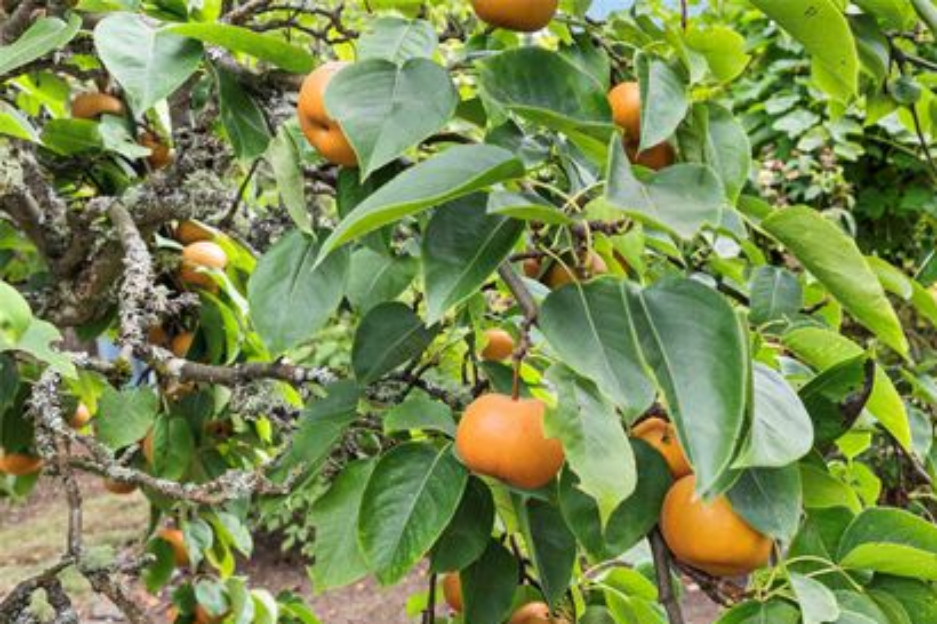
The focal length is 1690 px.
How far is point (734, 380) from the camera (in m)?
0.88
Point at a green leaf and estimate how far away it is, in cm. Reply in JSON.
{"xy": [698, 371], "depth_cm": 89.3}
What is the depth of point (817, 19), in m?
1.07
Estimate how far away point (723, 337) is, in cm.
90.0
